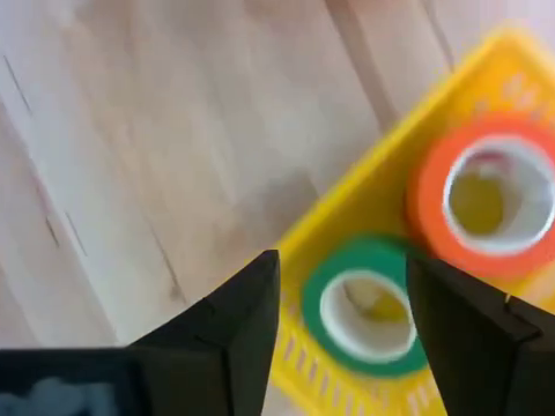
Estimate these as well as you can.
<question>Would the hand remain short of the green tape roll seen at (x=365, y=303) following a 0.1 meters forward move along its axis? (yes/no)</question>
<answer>no</answer>
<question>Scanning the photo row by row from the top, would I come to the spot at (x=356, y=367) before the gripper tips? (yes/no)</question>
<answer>no</answer>
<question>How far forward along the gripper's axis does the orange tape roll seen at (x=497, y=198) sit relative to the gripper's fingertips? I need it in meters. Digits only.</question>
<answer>0.073</answer>
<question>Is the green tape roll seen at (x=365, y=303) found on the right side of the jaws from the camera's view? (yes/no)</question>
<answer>yes</answer>
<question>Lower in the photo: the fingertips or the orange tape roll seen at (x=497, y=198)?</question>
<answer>the fingertips</answer>
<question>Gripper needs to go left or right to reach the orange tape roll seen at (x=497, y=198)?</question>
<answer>right</answer>
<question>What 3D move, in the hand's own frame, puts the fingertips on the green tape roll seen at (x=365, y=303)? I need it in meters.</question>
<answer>right 0.013, down 0.052 and forward 0.058</answer>
